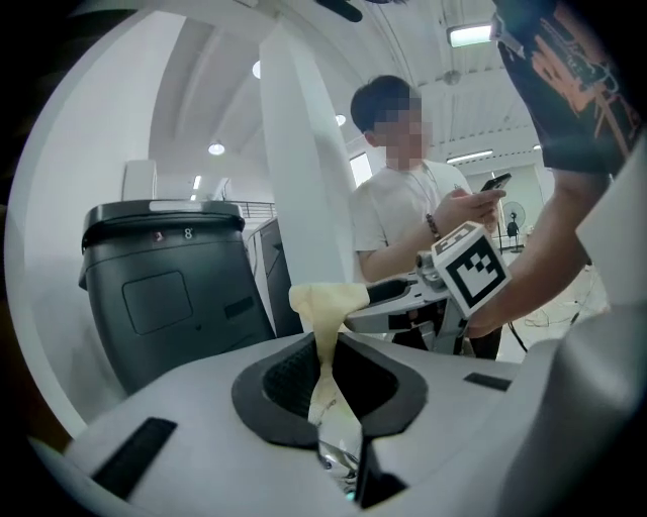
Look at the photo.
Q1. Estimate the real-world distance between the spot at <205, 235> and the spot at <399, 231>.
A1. ~56.6 centimetres

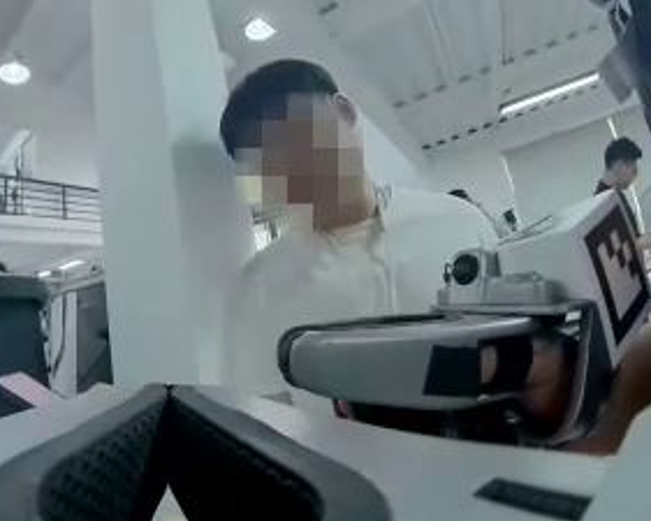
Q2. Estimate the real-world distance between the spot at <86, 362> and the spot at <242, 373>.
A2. ~57.3 centimetres

